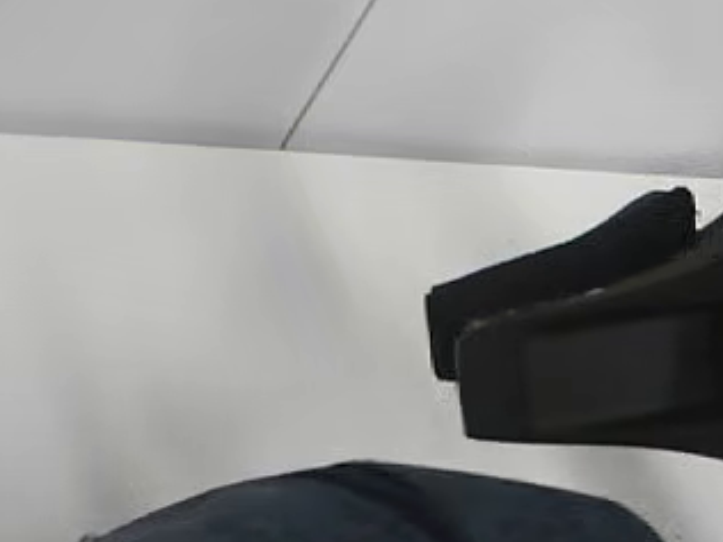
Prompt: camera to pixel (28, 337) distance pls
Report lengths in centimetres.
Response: I'd say 44 centimetres.

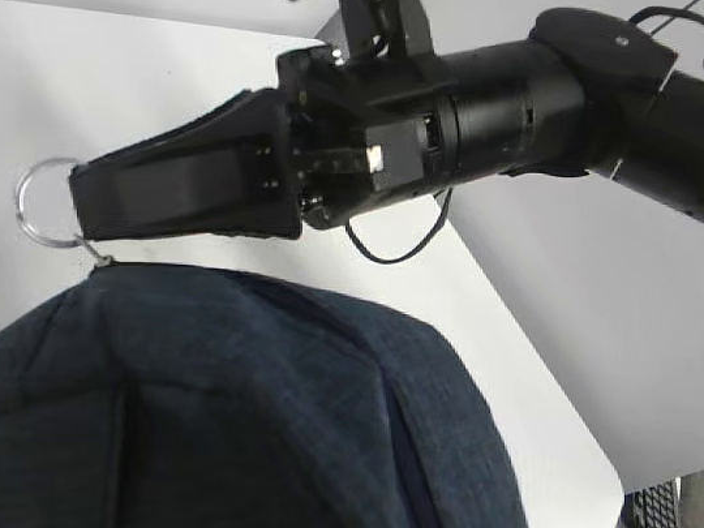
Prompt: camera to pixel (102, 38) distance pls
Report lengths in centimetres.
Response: I'd say 54 centimetres.

